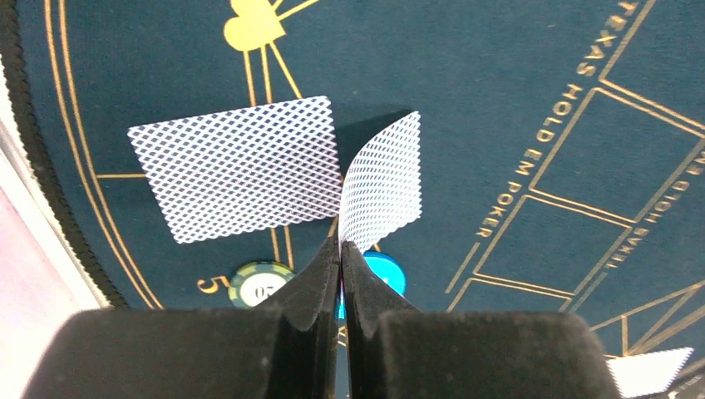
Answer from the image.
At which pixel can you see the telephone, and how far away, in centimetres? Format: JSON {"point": null, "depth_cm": null}
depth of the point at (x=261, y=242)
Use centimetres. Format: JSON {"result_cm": 19.1}
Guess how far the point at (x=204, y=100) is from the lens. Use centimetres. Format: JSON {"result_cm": 15.1}
